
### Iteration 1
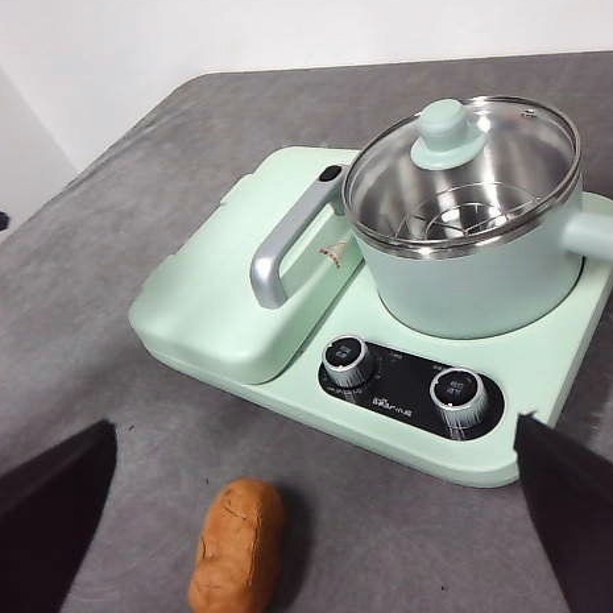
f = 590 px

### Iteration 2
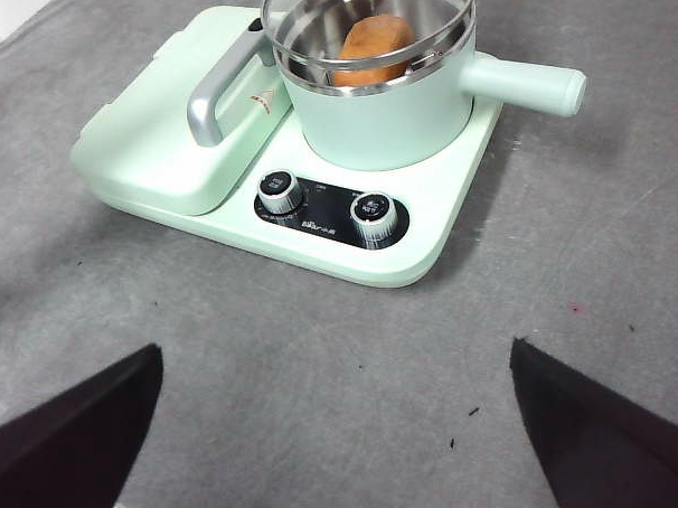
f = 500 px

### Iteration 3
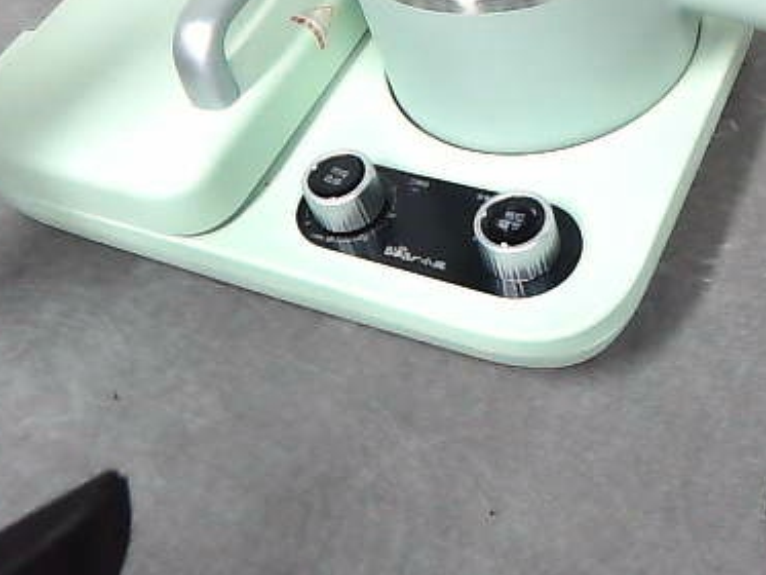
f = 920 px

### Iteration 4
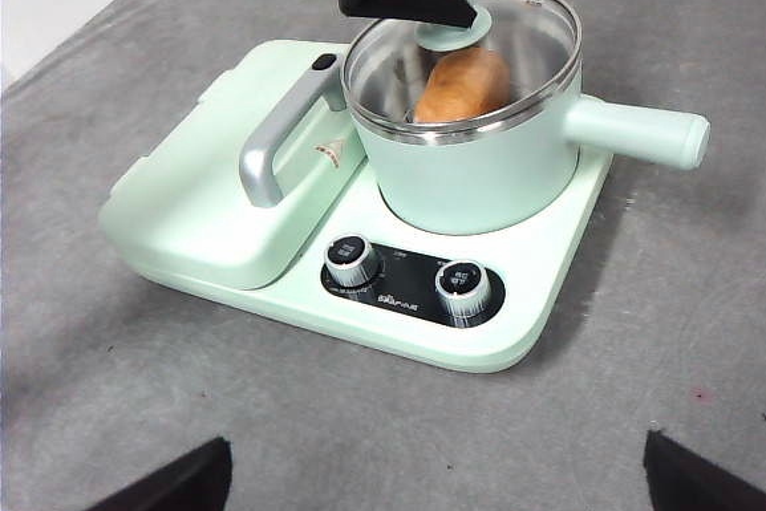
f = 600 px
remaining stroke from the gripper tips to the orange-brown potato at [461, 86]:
29.7 cm.
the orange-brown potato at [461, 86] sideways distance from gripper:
Right: 1.6 cm.
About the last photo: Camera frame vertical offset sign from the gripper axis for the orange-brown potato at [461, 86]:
Up.
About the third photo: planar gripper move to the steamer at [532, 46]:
Right: 3.4 cm and up: 2.5 cm.
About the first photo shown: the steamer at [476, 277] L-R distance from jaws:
Right: 9.9 cm.
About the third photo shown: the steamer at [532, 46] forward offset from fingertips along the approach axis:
26.7 cm.
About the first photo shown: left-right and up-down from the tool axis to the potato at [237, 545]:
Left: 4.9 cm and down: 21.1 cm.
